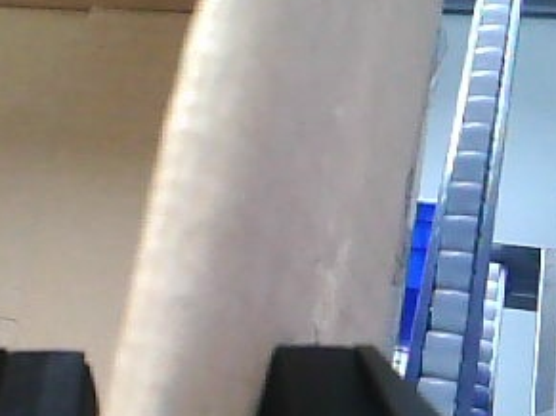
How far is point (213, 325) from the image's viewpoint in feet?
0.28

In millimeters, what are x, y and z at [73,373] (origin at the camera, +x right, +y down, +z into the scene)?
(-23, 18, 103)

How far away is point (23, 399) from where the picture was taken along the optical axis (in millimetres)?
98

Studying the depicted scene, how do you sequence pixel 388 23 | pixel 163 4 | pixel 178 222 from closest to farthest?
pixel 178 222 < pixel 388 23 < pixel 163 4

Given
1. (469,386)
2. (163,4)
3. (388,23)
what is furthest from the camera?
(469,386)

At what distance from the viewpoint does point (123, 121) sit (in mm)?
339

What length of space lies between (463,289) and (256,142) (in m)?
0.55

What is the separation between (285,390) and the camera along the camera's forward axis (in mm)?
100

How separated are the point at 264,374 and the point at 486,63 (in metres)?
0.77

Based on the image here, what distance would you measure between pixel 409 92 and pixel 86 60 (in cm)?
18.0

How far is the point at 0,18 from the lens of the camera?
36.5 centimetres

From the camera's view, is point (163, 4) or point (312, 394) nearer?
point (312, 394)

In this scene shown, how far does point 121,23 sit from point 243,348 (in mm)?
274

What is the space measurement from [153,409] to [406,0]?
12.2 centimetres

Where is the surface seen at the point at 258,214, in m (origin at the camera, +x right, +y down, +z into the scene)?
(-0.002, 0.001, 0.096)

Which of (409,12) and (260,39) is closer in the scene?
(260,39)

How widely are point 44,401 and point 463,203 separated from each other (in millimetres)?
621

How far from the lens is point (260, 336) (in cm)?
10.2

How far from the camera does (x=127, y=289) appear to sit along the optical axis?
0.33 meters

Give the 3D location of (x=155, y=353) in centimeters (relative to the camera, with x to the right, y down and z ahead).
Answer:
(-1.1, 1.3, 8.1)

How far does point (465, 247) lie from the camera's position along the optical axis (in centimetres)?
66.2

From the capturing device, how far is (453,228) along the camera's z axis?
67.6cm

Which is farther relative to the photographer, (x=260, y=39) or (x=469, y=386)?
(x=469, y=386)
